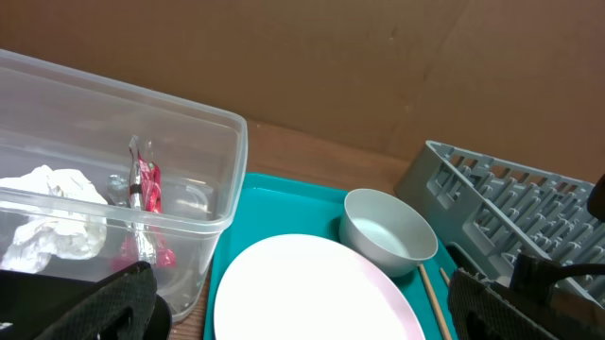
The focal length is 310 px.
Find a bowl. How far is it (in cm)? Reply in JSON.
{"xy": [385, 230], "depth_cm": 41.2}
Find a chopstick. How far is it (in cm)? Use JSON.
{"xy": [441, 324], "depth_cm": 31.4}
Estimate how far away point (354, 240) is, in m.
0.336
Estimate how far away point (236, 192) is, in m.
0.221
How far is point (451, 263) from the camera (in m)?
0.397
